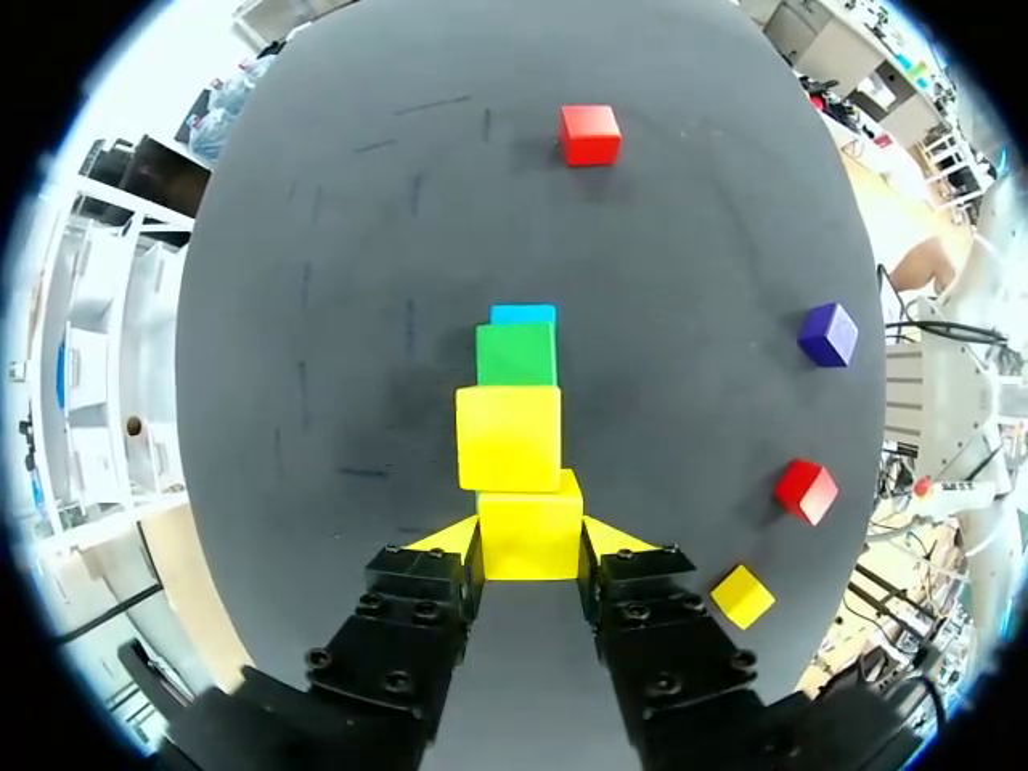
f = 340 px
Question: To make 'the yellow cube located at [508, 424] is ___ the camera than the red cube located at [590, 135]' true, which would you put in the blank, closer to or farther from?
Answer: Closer to.

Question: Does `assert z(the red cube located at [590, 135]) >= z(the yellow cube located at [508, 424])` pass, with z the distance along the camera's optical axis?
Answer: Yes.

